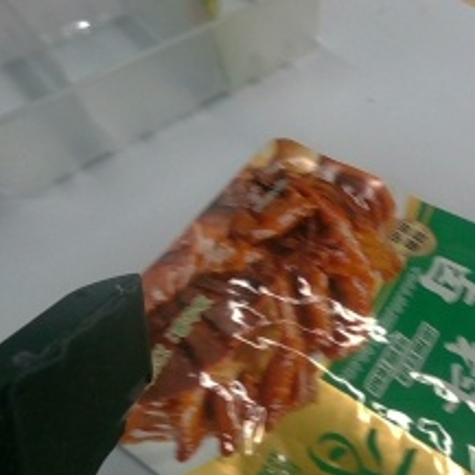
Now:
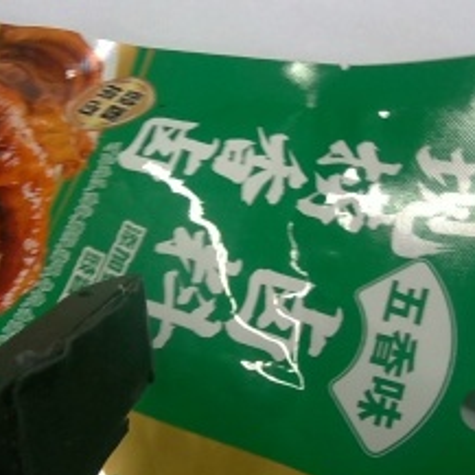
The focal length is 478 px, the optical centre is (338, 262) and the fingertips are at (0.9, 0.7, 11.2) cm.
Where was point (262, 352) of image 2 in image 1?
out of view
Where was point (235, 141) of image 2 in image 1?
out of view
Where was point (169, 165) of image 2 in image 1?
[454, 293]
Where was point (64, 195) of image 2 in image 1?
[383, 293]
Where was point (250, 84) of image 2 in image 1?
out of view
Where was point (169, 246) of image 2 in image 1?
[454, 347]
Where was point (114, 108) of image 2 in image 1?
[411, 242]
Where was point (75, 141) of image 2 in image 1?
[389, 258]
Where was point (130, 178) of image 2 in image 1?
[428, 294]
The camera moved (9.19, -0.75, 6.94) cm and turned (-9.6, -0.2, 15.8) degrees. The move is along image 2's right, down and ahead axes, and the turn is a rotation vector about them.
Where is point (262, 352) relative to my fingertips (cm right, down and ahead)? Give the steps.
In image 1: out of view, so can't triangulate
Depth ≈ 10.7 cm
Right of the camera = (x - centre x) * depth / focal length = (262 - 338) * 10.7 / 478 = -1.7 cm
Down from the camera = (y - centre y) * depth / focal length = (352 - 262) * 10.7 / 478 = 2.0 cm
Offset = (right, down, depth) - fingertips = (-1.7, 2.0, 10.7) - (0.9, 0.7, 11.2) = (-2.6, 1.3, -0.5) cm
Between the fingers? maybe
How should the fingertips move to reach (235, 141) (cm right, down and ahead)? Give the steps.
In image 1: out of view, so can't triangulate
Depth ≈ 13.0 cm
Right of the camera = (x - centre x) * depth / focal length = (235 - 338) * 13.0 / 478 = -2.8 cm
Down from the camera = (y - centre y) * depth / focal length = (141 - 262) * 13.0 / 478 = -3.3 cm
Offset = (right, down, depth) - fingertips = (-2.8, -3.3, 13.0) - (0.9, 0.7, 11.2) = (-3.7, -4.0, 1.8) cm
Between the fingers? no
